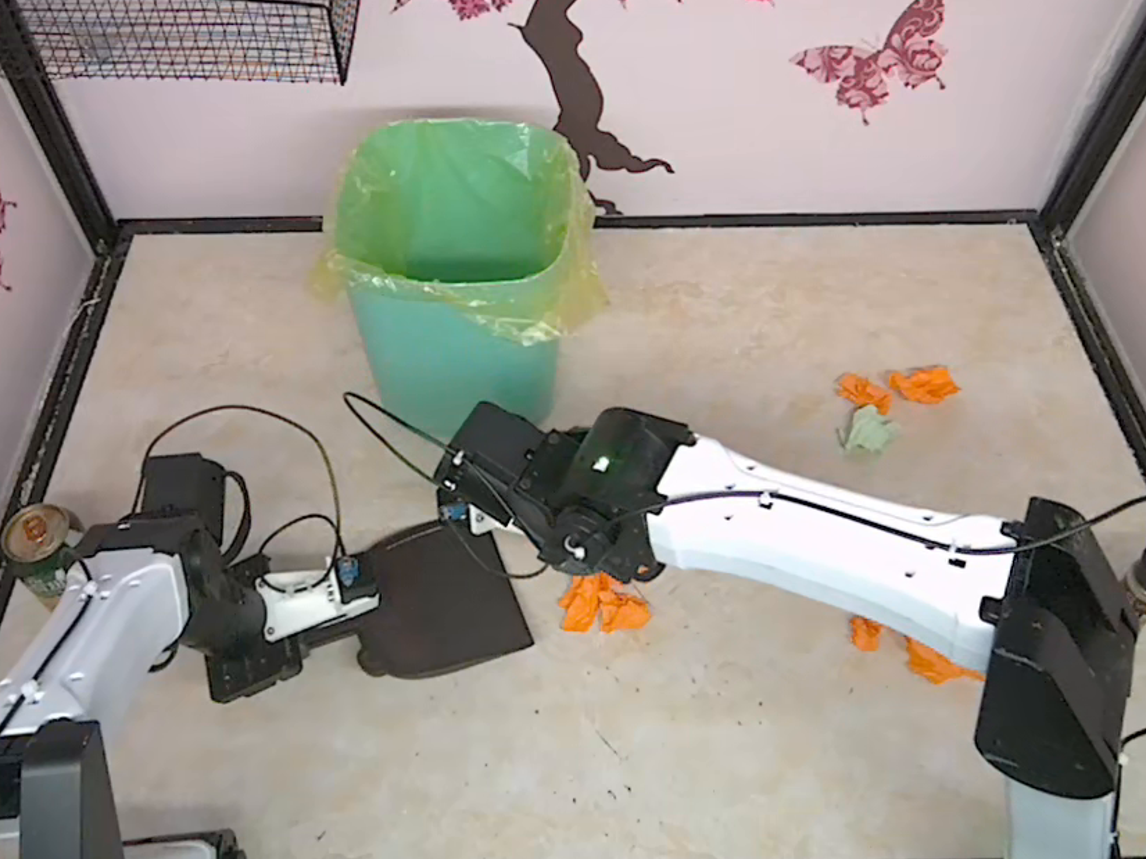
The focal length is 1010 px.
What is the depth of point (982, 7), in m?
1.081
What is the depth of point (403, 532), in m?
0.960
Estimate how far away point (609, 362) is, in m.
1.110
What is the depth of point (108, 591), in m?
0.571
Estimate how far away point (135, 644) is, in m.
0.559
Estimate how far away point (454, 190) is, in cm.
102.9
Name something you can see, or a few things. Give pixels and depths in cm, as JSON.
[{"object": "orange scrap", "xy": [931, 383], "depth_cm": 107.8}, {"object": "orange scrap", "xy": [862, 393], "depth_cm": 106.3}, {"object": "green scrap right side", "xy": [869, 430], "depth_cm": 103.0}]
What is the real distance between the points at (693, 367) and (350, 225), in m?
0.444
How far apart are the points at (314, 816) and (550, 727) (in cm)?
20.4
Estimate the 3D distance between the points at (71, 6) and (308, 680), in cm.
86.0
